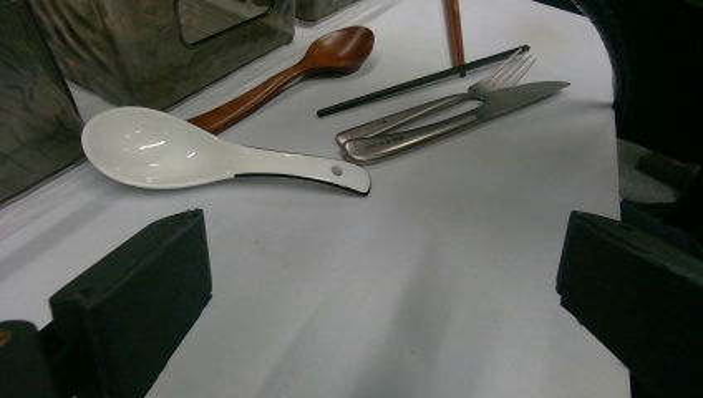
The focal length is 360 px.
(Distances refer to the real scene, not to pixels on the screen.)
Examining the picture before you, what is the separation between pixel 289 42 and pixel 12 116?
19.5 centimetres

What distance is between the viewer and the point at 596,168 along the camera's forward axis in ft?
0.796

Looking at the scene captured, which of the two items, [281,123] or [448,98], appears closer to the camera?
[281,123]

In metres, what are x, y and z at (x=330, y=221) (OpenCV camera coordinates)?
(-0.010, 0.011, 0.179)

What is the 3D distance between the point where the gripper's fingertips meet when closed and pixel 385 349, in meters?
0.059

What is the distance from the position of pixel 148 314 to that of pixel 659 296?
0.091 m

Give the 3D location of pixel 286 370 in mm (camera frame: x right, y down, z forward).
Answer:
(-24, 63, 131)

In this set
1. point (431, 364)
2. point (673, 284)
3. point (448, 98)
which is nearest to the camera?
point (673, 284)

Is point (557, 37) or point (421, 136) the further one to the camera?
point (557, 37)

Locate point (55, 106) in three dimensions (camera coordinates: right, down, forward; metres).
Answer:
(-0.131, -0.041, 0.158)

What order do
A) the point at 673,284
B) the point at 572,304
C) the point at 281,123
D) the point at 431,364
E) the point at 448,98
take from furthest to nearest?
the point at 448,98 → the point at 281,123 → the point at 431,364 → the point at 572,304 → the point at 673,284

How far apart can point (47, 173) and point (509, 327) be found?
0.222m

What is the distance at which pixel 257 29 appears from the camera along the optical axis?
25.0cm

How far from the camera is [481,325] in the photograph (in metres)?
0.155

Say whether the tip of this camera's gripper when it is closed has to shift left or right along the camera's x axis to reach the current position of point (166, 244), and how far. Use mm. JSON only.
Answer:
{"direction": "left", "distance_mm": 45}

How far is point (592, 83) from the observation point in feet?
1.080

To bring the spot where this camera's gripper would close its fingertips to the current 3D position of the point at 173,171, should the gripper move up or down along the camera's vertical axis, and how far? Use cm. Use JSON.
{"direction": "up", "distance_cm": 2.1}

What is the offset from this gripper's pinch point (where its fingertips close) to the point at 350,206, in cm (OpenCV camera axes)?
(-1.0, -0.4, 7.4)

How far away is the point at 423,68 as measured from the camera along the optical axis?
0.980 ft

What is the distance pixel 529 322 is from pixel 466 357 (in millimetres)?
37

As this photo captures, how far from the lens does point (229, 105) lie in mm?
217

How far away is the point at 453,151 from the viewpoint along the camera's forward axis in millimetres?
231

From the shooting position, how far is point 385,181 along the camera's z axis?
0.204 metres

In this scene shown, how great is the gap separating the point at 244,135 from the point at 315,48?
0.318 feet

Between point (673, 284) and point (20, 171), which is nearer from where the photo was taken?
point (673, 284)

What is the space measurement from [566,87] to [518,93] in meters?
0.068

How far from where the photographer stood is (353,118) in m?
0.238
